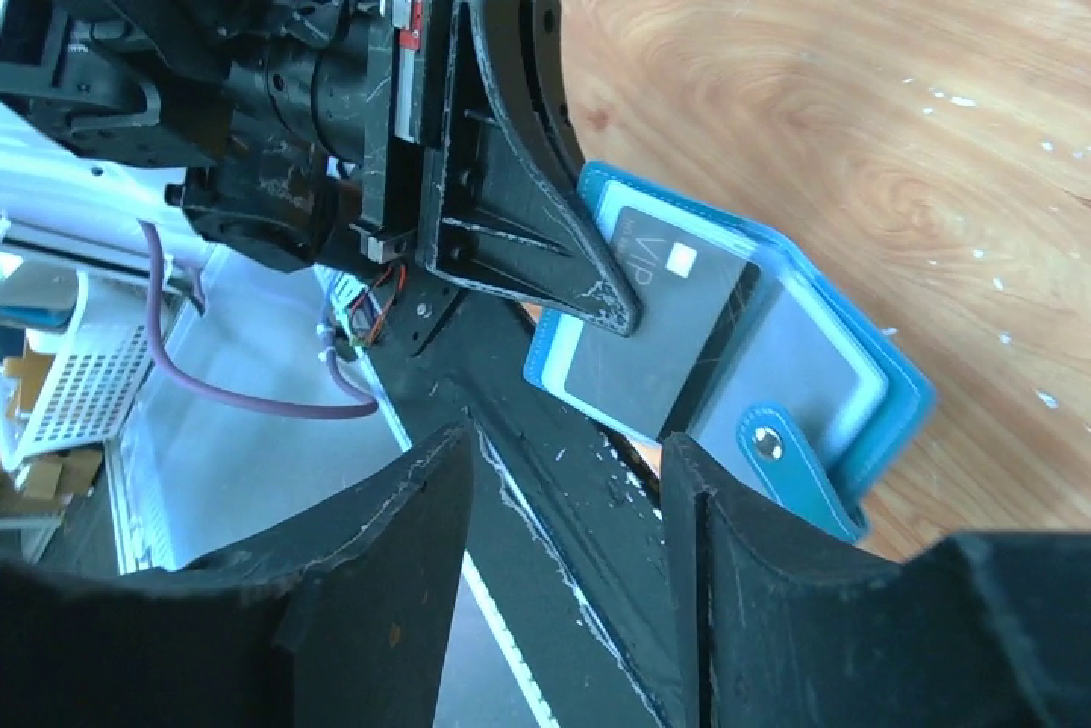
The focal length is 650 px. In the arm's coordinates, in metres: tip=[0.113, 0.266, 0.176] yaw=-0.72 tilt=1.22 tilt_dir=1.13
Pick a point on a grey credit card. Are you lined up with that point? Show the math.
Grey credit card: at (638, 375)
Spot straight below the gripper: (812, 477)
Error right in the image ≈ -0.042 m
Error up in the image ≈ 0.037 m
Image right, in the arm's axes = (cos(yaw), sin(yaw)) = (cos(-0.72), sin(-0.72)) = (0.752, -0.659)
Image up, in the arm's axes = (-sin(yaw), cos(yaw)) = (0.659, 0.752)
Move = error right × image right + error up × image up = -0.042 × (0.752, -0.659) + 0.037 × (0.659, 0.752) = (-0.007, 0.056) m
Goal = tip + move = (0.113, 0.266) + (-0.007, 0.056) = (0.106, 0.322) m
Distance to move = √((-0.007)² + 0.056²) = 0.056 m
Lined up (within 0.02 m)? 0.056 ≥ 0.02, so no
